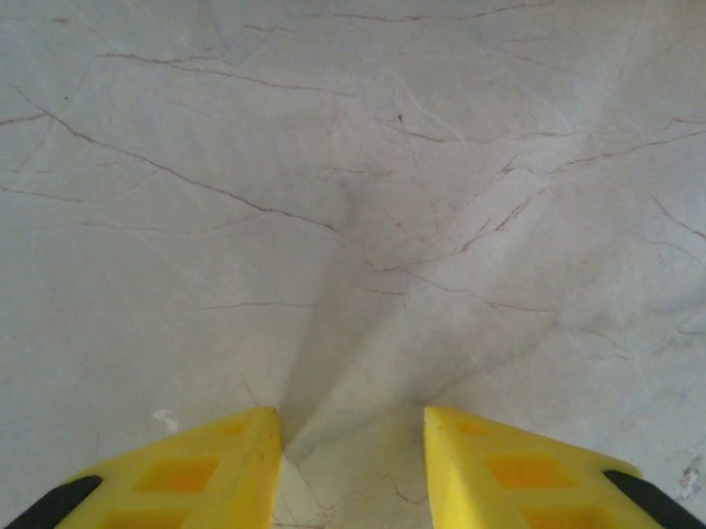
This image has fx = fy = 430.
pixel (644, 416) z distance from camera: 10 cm
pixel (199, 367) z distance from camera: 9 cm
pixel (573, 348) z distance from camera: 10 cm
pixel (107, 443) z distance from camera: 9 cm
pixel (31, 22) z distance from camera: 8 cm
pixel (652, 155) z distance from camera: 9 cm
